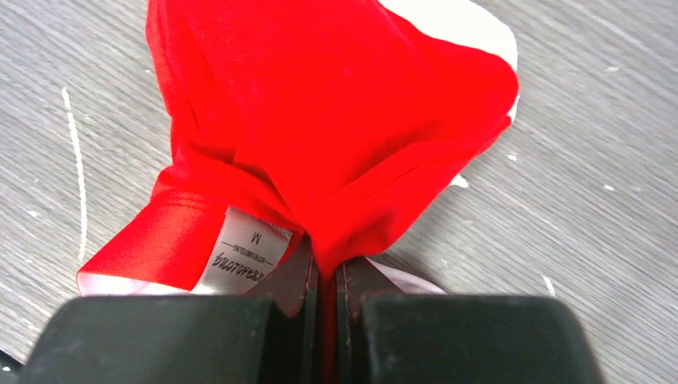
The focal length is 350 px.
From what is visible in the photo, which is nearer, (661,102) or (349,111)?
(349,111)

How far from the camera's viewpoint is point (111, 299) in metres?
0.03

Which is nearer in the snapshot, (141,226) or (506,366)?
(506,366)

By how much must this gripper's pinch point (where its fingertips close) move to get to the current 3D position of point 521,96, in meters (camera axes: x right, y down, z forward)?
(0.086, -0.062, 0.002)

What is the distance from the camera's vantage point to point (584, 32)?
14.8 cm

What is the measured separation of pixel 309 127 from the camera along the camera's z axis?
119mm

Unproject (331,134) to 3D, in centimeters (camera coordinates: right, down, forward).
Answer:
(-0.1, -2.1, 11.9)

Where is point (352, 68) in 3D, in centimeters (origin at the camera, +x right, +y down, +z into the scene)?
(0.7, -4.6, 12.4)

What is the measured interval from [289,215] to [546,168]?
11.7 cm

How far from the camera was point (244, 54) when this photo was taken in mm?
120

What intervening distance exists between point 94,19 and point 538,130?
0.21 meters

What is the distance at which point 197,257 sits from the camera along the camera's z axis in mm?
113

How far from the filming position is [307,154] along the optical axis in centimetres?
11.7

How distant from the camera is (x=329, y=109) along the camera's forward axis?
12.0 cm

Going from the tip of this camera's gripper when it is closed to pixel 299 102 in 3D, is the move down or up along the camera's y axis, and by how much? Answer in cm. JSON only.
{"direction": "up", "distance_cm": 5.1}

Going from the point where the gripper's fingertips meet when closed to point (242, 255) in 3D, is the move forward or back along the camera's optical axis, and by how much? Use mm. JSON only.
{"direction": "back", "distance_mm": 30}

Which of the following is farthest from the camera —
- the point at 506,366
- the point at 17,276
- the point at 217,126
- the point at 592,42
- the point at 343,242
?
the point at 17,276

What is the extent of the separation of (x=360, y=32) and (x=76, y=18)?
0.13 metres

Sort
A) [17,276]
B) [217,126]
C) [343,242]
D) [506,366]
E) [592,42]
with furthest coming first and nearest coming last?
[17,276], [592,42], [217,126], [343,242], [506,366]

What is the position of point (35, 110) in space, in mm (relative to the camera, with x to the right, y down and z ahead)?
(-141, -41, 161)

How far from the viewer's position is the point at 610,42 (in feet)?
0.49

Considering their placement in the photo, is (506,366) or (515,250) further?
(515,250)

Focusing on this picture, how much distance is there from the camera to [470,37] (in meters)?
0.14

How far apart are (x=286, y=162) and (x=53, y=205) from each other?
13.0cm

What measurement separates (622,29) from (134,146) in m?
0.22

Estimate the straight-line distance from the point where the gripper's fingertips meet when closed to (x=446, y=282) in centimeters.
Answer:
6.0

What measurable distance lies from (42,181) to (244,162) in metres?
0.11
